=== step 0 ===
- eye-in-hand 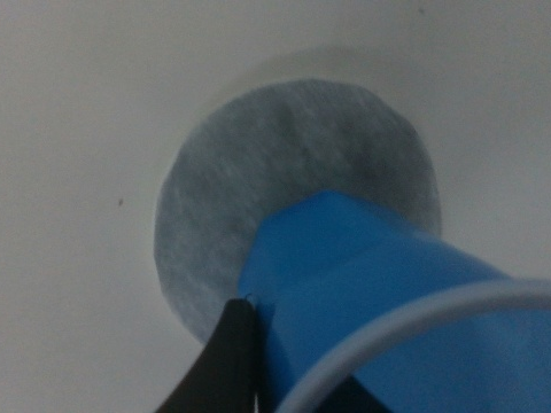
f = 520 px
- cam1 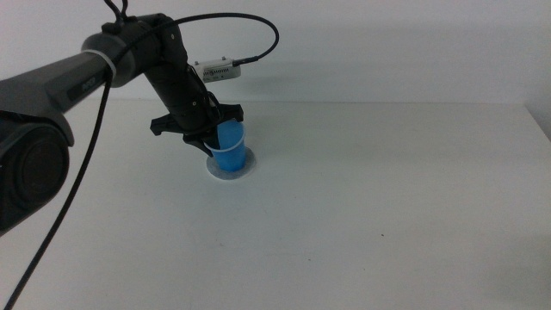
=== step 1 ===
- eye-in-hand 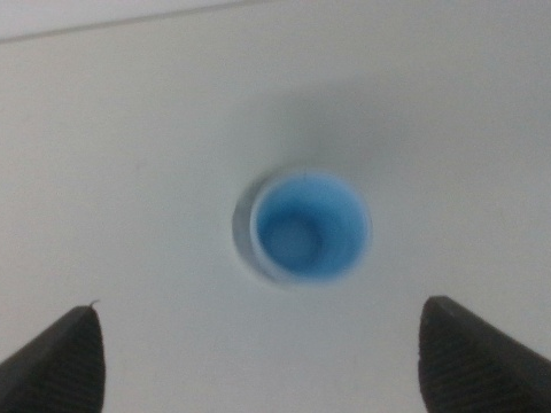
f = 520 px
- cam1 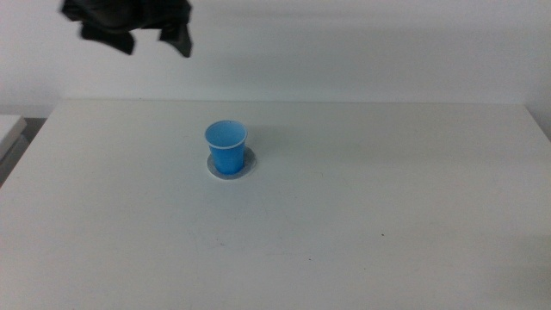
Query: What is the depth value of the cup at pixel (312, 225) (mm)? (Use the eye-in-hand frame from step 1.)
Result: 382 mm
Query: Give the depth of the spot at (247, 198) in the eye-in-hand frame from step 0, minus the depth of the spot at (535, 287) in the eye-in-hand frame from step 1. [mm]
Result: -245 mm
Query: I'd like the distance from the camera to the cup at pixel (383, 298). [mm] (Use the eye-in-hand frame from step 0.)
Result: 151 mm
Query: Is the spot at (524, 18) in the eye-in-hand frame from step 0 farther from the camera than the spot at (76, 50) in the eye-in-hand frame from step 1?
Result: nope
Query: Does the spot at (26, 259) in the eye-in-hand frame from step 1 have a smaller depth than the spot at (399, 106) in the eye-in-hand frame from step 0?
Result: nope
